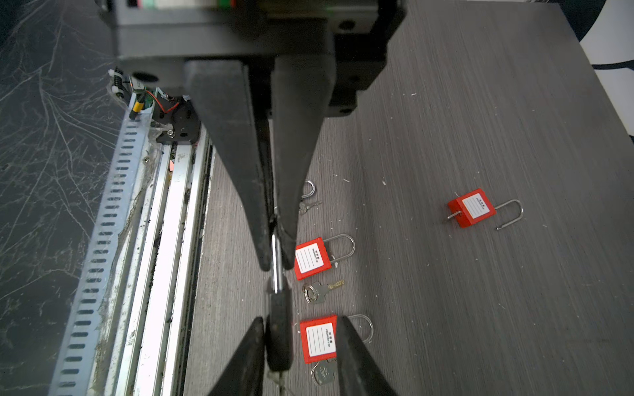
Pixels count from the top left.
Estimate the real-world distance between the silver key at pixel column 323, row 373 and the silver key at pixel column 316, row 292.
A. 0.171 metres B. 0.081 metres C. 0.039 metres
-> B
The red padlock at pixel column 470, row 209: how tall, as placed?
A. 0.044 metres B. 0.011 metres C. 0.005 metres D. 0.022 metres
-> D
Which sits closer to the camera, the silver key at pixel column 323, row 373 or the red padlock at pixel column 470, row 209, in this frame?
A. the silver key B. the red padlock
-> A
